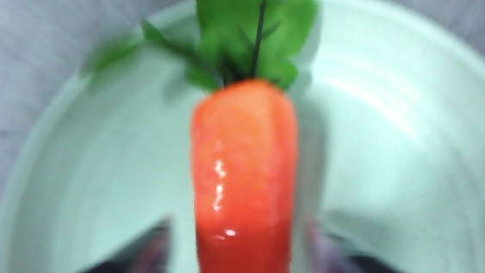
> Is the green plate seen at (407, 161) less than 0.1 meters from the gripper's fingertips?
[A] Yes
[B] No
[A]
> how far up or down should you move the gripper, in its own frame, to line up on the carrot in meters?
up: 0.014 meters
